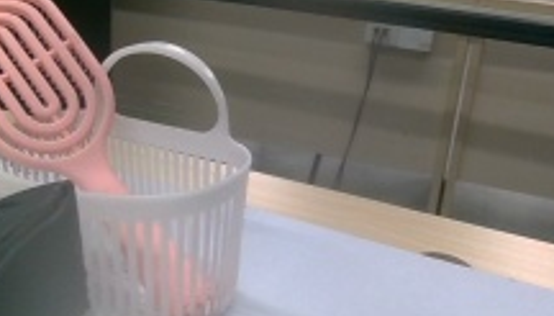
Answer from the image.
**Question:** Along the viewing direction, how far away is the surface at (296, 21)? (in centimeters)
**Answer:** about 151.4 centimeters

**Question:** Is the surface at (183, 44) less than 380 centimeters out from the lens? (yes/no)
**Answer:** yes

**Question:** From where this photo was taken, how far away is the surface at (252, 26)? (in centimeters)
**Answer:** about 158.2 centimeters

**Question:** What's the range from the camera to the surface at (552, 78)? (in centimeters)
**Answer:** about 129.4 centimeters

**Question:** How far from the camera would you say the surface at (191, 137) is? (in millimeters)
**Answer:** about 316 millimeters

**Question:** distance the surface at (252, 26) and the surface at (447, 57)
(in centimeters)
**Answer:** about 54.8 centimeters

